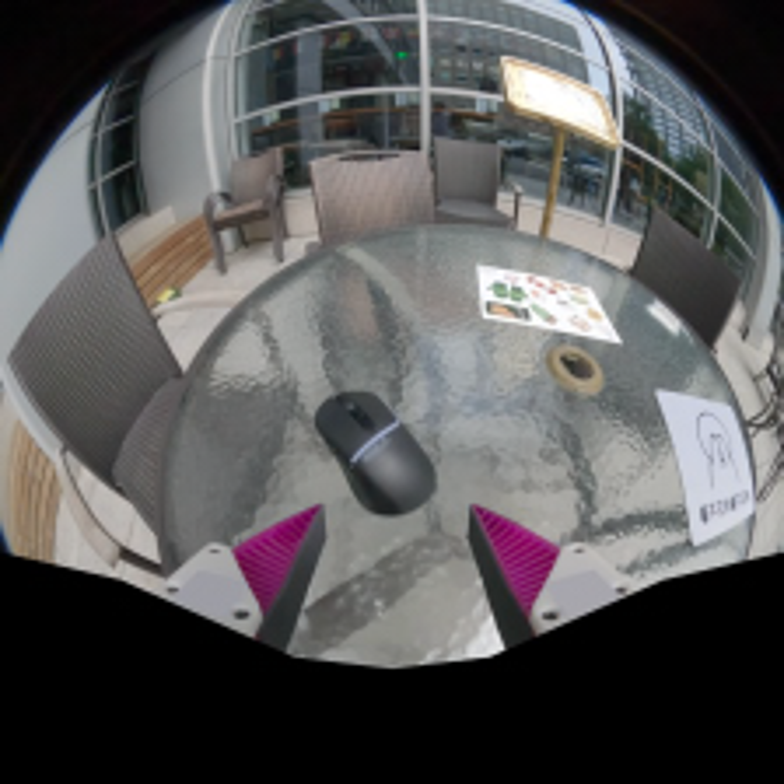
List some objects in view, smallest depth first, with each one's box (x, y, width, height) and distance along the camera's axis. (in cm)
- black computer mouse: [315, 392, 123, 122], 20.6 cm
- brown wicker chair: [312, 150, 122, 95], 100.5 cm
- brown wicker chair: [434, 136, 88, 92], 181.3 cm
- brown wicker chair: [203, 147, 84, 126], 201.7 cm
- wooden bench: [130, 217, 84, 91], 203.7 cm

